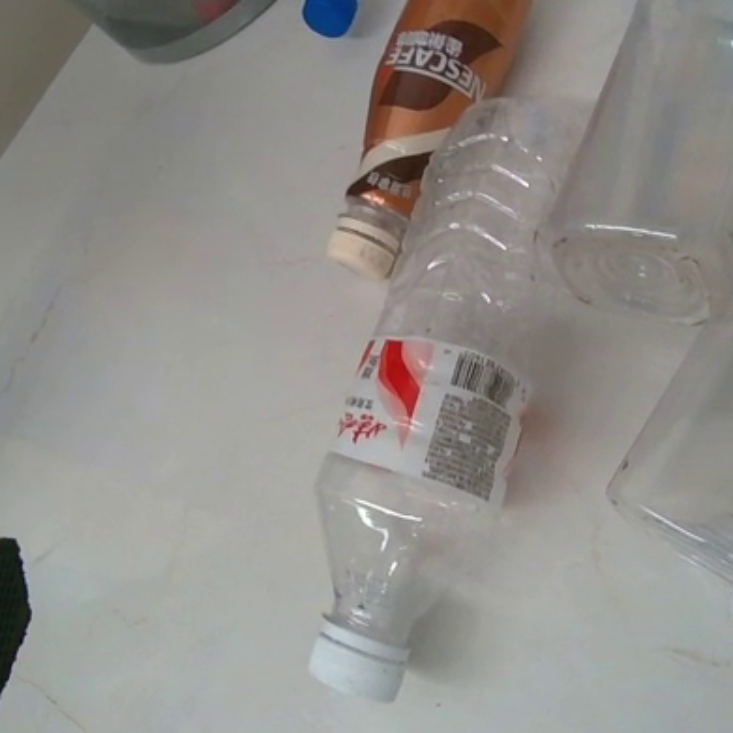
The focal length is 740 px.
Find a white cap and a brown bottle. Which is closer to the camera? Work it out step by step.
White cap: at (366, 668), depth ≈ 23.9 cm
Brown bottle: at (458, 30), depth ≈ 33.8 cm
Compare the depths: 23.9 < 33.8
Closer: white cap
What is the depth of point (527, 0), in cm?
35.8
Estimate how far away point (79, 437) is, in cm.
42.3
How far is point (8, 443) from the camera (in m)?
0.454
